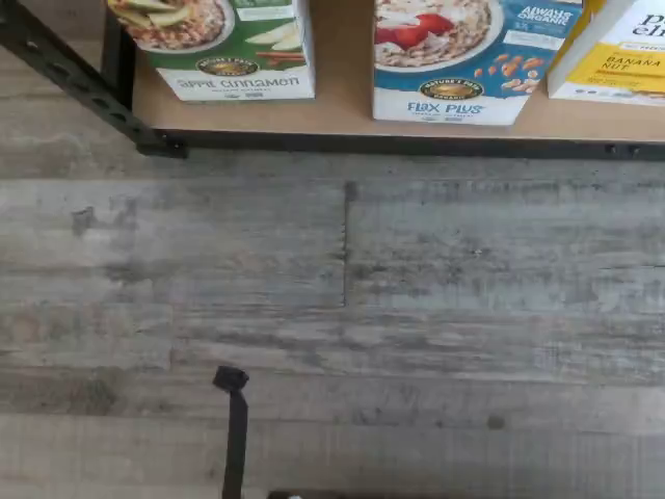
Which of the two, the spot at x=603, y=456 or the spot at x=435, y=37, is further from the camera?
The spot at x=603, y=456.

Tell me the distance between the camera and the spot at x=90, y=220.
Roughly 0.67 metres.

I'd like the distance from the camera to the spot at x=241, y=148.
Roughly 0.66 metres.

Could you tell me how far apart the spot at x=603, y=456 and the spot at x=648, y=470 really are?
Roughly 0.05 metres.

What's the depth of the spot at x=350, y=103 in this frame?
Roughly 0.58 metres.

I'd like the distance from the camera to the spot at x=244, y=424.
Roughly 0.64 metres.

